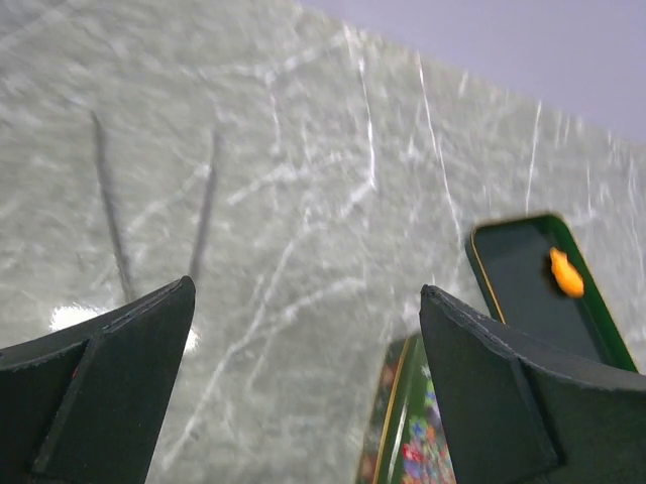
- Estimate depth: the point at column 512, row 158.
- Roughly 59.3 centimeters.
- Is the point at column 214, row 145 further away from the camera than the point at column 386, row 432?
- Yes.
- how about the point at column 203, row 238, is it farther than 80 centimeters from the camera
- No.
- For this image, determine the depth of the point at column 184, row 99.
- Its depth is about 43.9 centimeters.
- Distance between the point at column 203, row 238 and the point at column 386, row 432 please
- Somewhere around 24.4 centimeters.
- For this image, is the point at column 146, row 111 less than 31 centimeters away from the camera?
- No.
